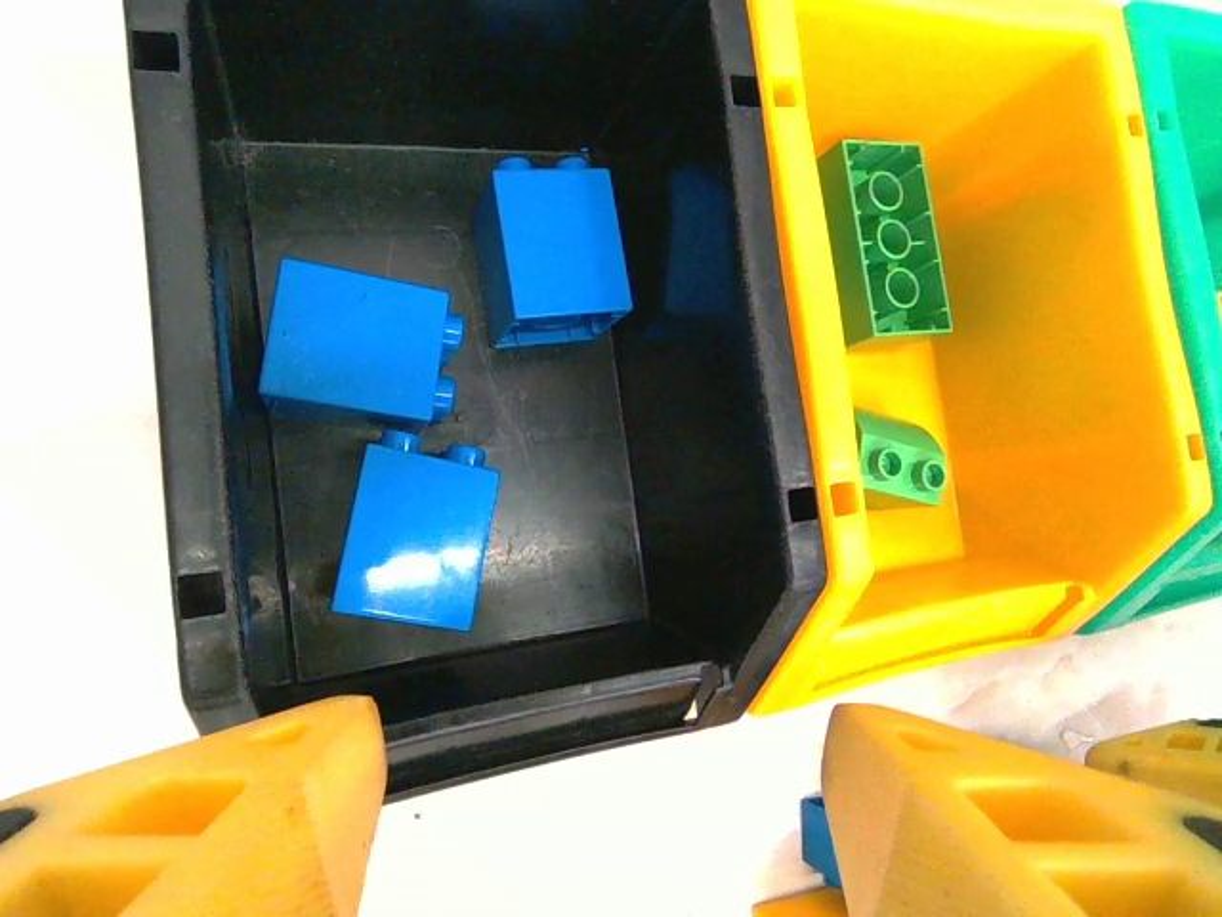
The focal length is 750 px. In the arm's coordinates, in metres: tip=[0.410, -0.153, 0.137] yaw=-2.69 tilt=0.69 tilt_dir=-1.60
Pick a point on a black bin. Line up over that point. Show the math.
Black bin: at (333, 132)
Going straight down, the gripper lands at: (446, 647)
Offset right in the picture ~ -0.038 m
Offset up in the picture ~ 0.137 m
Picture right, in the arm's axes = (cos(yaw), sin(yaw)) = (cos(-2.69), sin(-2.69)) = (-0.900, -0.436)
Picture up, in the arm's axes = (-sin(yaw), cos(yaw)) = (0.436, -0.900)
Move = offset right * picture right + offset up * picture up = -0.038 * (-0.900, -0.436) + 0.137 * (0.436, -0.900) = (0.094, -0.107) m
Goal = tip + move = (0.410, -0.153) + (0.094, -0.107) = (0.504, -0.260) m
Distance to move = sqrt(0.094**2 + (-0.107)**2) = 0.142 m
Lined up already (within 0.02 m)? 0.142 >= 0.02, so no
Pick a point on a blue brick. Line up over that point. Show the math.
Blue brick: at (548, 247)
Going straight down, the gripper lands at: (446, 647)
Offset right in the picture ~ 0.016 m
Offset up in the picture ~ 0.102 m
Picture right, in the arm's axes = (cos(yaw), sin(yaw)) = (cos(-2.69), sin(-2.69)) = (-0.900, -0.436)
Picture up, in the arm's axes = (-sin(yaw), cos(yaw)) = (0.436, -0.900)
Move = offset right * picture right + offset up * picture up = 0.016 * (-0.900, -0.436) + 0.102 * (0.436, -0.900) = (0.030, -0.099) m
Goal = tip + move = (0.410, -0.153) + (0.030, -0.099) = (0.440, -0.252) m
Distance to move = sqrt(0.030**2 + (-0.099)**2) = 0.103 m
Lined up already (within 0.02 m)? 0.103 >= 0.02, so no
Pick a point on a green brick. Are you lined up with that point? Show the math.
Green brick: at (875, 186)
Going straight down, the gripper lands at: (446, 647)
Offset right in the picture ~ 0.129 m
Offset up in the picture ~ 0.147 m
Picture right, in the arm's axes = (cos(yaw), sin(yaw)) = (cos(-2.69), sin(-2.69)) = (-0.900, -0.436)
Picture up, in the arm's axes = (-sin(yaw), cos(yaw)) = (0.436, -0.900)
Move = offset right * picture right + offset up * picture up = 0.129 * (-0.900, -0.436) + 0.147 * (0.436, -0.900) = (-0.052, -0.189) m
Goal = tip + move = (0.410, -0.153) + (-0.052, -0.189) = (0.358, -0.342) m
Distance to move = sqrt((-0.052)**2 + (-0.189)**2) = 0.196 m
Lined up (within 0.02 m)? 0.196 >= 0.02, so no
